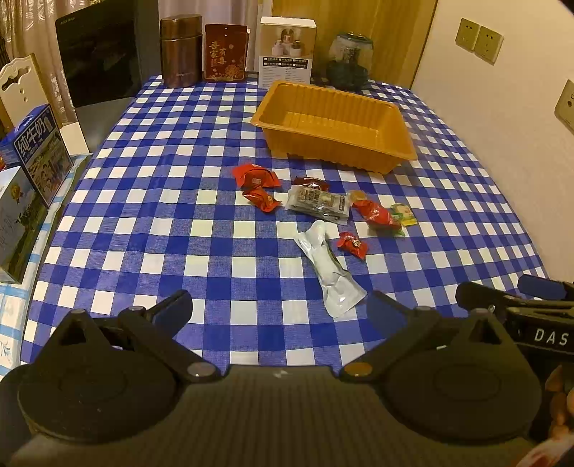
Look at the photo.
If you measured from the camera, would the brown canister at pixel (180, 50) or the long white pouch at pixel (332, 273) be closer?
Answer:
The long white pouch is closest.
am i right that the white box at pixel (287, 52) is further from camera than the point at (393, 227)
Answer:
Yep
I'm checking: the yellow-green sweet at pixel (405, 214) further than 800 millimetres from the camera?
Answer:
Nope
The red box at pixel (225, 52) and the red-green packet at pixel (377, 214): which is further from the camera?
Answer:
Probably the red box.
